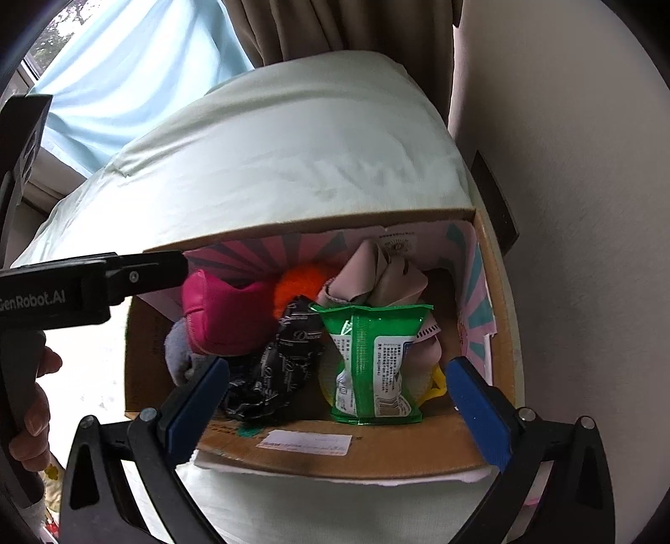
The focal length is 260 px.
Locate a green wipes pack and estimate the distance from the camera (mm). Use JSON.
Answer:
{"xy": [372, 359], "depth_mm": 160}

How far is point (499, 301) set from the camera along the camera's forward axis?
0.125 meters

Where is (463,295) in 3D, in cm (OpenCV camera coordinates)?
(10.2, 0.8, 18.7)

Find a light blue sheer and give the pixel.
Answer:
[125,62]

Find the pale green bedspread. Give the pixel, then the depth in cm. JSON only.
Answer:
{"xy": [292, 146], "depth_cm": 33.8}

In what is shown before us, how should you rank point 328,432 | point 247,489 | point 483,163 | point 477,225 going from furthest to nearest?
point 483,163 → point 247,489 → point 328,432 → point 477,225

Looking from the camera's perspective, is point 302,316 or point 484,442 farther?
point 302,316

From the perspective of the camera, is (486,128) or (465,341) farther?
(486,128)

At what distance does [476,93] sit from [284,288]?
0.584m

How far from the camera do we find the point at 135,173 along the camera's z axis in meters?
0.457

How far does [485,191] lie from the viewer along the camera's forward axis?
49.5cm

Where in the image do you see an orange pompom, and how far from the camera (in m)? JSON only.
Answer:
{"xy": [300, 282], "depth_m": 0.196}

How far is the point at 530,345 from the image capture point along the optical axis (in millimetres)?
369

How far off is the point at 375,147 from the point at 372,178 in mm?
57

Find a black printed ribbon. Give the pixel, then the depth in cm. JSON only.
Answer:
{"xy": [284, 364], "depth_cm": 18.0}

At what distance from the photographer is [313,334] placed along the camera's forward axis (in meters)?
0.174

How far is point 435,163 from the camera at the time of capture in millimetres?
273

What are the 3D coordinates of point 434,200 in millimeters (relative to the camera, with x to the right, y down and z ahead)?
(108, -93, 254)

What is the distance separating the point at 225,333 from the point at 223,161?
33.3 centimetres

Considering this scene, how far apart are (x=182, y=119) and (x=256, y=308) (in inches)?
21.66

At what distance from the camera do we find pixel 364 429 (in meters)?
0.176

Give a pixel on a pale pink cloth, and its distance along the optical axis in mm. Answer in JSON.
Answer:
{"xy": [377, 272], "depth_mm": 175}

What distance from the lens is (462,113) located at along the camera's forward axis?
0.483 m
